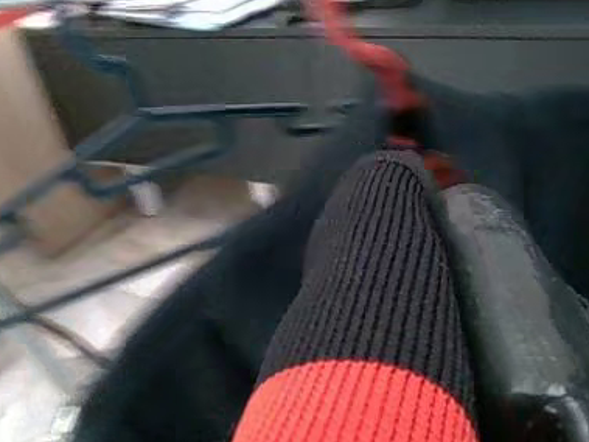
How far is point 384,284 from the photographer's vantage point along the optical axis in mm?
66

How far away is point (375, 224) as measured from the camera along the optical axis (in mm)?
75

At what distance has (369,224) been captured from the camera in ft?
0.248

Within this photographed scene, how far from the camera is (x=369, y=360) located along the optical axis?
64mm

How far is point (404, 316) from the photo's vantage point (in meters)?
0.064
